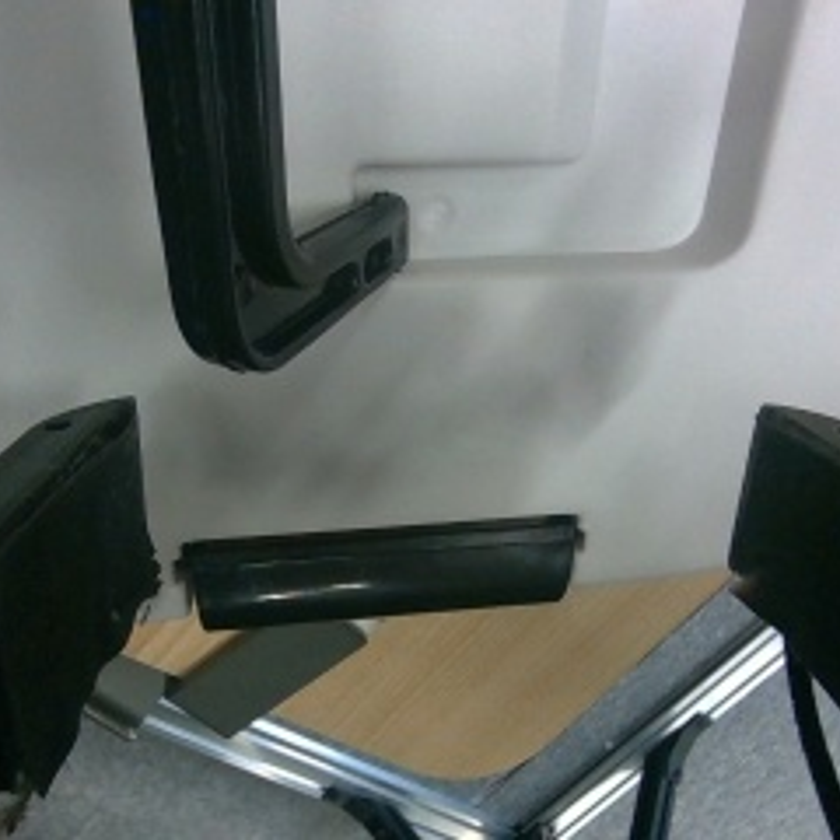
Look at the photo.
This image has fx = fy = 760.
Actual length of the black latch, please.

approximately 6.6cm

Estimate depth: the black latch.

approximately 12.9cm

